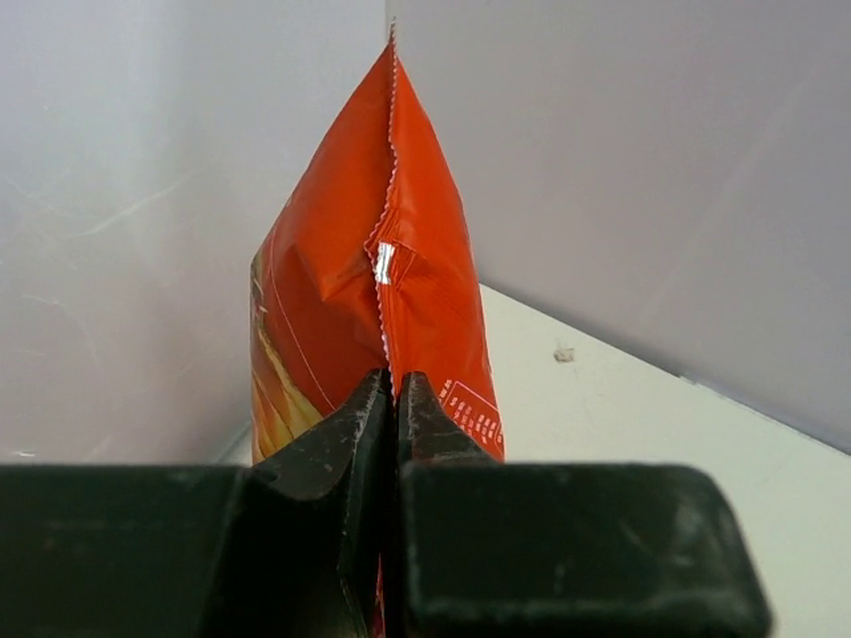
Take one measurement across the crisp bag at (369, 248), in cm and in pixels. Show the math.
Real span: about 6.7 cm
Opposite edges: (259, 250), (469, 247)
Span in the image = sqrt((469 - 259)^2 + (250 - 247)^2) = 210 px
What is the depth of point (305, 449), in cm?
8.7
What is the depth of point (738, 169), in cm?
47.3
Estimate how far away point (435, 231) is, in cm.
15.3
